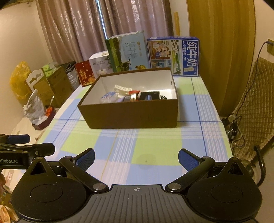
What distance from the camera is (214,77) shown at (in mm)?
723

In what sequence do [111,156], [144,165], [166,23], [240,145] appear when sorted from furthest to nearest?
[166,23] > [240,145] > [111,156] > [144,165]

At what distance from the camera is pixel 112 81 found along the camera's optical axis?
1.975ft

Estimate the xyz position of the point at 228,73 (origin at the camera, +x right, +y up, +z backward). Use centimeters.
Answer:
(63.3, 31.1, -67.5)

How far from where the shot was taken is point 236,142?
63.9 cm

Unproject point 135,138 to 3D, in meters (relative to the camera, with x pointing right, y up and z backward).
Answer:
(-0.004, -0.066, -0.425)

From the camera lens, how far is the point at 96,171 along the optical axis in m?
0.350

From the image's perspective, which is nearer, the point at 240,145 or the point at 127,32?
the point at 240,145

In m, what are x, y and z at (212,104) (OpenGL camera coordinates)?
(0.320, 0.060, -0.475)

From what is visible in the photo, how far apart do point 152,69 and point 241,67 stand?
0.679 m

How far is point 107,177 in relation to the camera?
0.332 meters

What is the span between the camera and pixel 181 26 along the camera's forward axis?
28.64 inches

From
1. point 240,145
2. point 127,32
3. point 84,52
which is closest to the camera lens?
point 240,145

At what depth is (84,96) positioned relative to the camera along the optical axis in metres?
0.460

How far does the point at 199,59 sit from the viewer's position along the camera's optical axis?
1.893 ft

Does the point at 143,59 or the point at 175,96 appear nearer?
the point at 175,96

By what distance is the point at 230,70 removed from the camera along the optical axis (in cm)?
65.9

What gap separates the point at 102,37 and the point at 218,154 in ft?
5.429

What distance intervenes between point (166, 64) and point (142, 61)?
133 mm

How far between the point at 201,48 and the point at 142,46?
37.2 centimetres

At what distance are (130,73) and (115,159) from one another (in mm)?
381

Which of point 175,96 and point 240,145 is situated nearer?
point 175,96

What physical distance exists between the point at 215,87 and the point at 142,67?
543 mm
